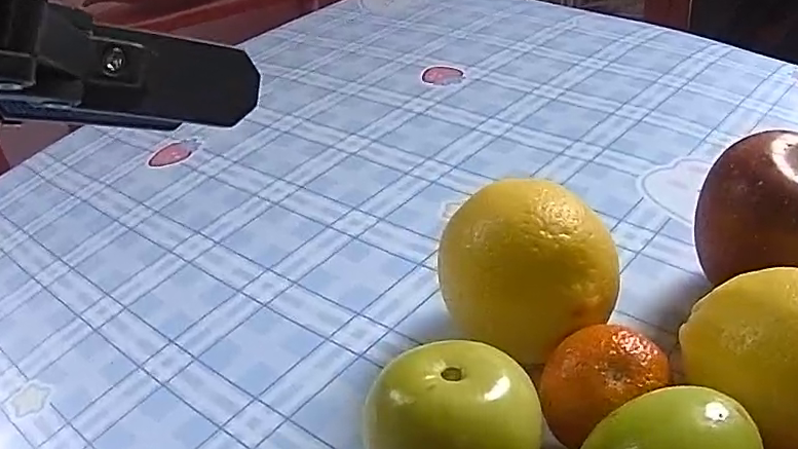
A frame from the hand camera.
### Which side of the yellow lemon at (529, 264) do I nudge, left or right, so it ends up farther from the middle of the image?
Options: right | left
left

### If this image were displayed mirrored, would the yellow lemon show up on the left or right half?
Options: right | left
left

### Which side should I shove the red apple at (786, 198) from, right or left, so it slides out of the frame across the more distant side edge?
Options: left | right
right

